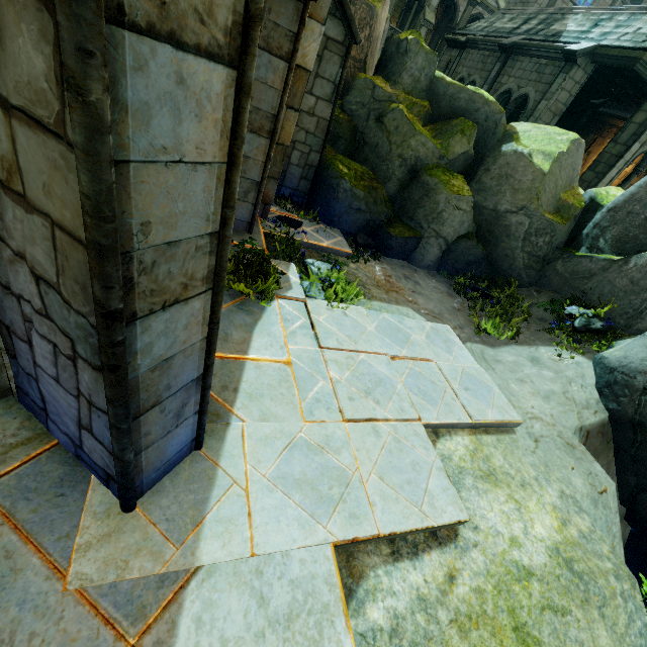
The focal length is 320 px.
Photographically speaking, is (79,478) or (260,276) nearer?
(79,478)

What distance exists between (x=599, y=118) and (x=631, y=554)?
26474mm

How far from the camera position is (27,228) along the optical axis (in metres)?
1.42

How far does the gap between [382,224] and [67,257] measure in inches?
317

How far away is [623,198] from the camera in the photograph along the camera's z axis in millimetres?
7727

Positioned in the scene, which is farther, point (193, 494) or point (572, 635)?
point (572, 635)

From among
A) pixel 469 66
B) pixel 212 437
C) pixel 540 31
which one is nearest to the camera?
pixel 212 437

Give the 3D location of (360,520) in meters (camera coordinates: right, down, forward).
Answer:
(0.33, 1.78, 2.92)

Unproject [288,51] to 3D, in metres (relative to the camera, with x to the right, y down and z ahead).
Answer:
(-0.52, -4.06, 4.82)

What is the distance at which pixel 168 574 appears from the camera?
216 cm

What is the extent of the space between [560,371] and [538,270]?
327 centimetres

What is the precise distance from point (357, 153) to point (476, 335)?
6148mm

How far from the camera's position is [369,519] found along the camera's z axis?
2.96 metres

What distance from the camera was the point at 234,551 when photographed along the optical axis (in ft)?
7.85

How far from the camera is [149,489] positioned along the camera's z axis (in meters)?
2.47

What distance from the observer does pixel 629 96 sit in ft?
61.6

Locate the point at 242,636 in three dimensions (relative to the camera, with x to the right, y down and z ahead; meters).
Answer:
(-0.52, 2.01, 2.08)

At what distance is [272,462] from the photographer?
3.01 meters

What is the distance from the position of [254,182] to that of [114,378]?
504cm

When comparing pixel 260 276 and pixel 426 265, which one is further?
pixel 426 265

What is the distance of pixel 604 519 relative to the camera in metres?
4.73

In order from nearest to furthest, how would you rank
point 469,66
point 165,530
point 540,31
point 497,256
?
point 165,530, point 497,256, point 540,31, point 469,66

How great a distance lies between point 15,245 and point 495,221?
9.45 m
